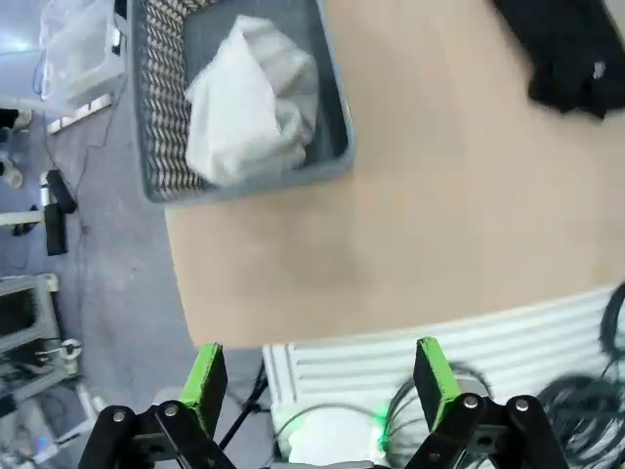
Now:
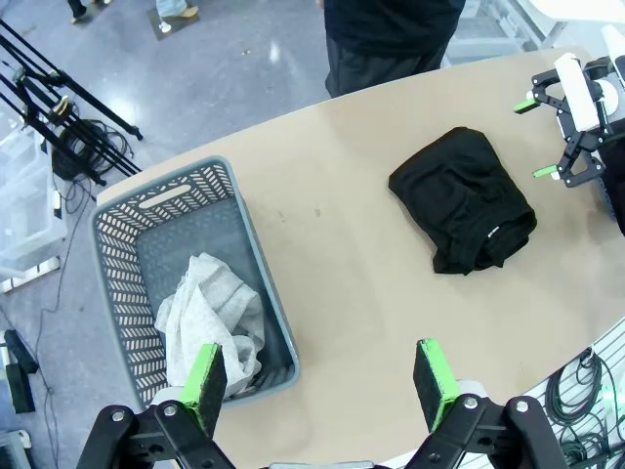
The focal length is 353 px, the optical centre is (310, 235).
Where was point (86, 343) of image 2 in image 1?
[129, 180]
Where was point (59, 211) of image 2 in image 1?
[117, 48]
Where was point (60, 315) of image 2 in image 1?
[106, 151]
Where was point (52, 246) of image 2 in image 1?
[106, 83]
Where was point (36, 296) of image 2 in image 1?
[84, 135]
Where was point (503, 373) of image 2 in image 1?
[584, 250]
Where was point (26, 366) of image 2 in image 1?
[64, 207]
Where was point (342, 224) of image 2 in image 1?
[427, 21]
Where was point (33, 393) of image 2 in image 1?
[68, 234]
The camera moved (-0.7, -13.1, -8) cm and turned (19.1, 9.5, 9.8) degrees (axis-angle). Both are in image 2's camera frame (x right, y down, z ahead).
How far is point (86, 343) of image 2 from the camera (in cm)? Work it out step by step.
In image 1: (129, 180)
Lens distortion: too large to triangulate
Estimated depth ≈ 139.1 cm
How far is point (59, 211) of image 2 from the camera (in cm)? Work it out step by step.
In image 1: (117, 48)
Lens distortion: too large to triangulate
Estimated depth ≈ 146.9 cm
